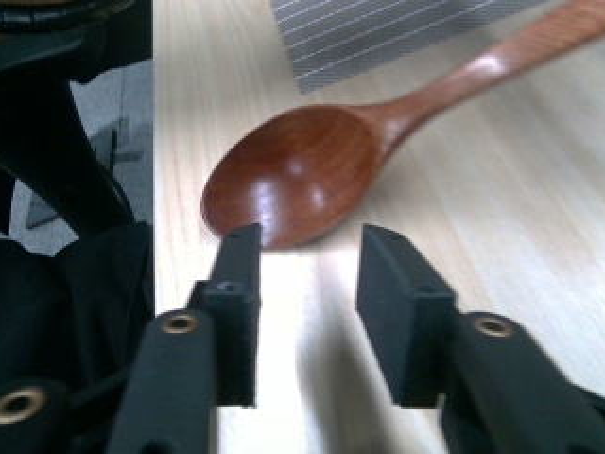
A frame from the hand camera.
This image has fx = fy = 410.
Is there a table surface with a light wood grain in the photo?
Yes, a table surface with a light wood grain is visible.
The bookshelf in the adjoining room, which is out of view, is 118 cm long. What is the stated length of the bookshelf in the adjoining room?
The stated length of the bookshelf is 118 cm.
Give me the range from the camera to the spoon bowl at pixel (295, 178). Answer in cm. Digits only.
14.2
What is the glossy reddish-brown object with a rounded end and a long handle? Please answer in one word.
Spoon
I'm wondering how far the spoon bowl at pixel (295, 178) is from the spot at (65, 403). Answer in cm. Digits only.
10.3
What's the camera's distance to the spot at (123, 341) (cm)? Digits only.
25.2
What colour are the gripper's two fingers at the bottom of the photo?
The gripper's two fingers are black.
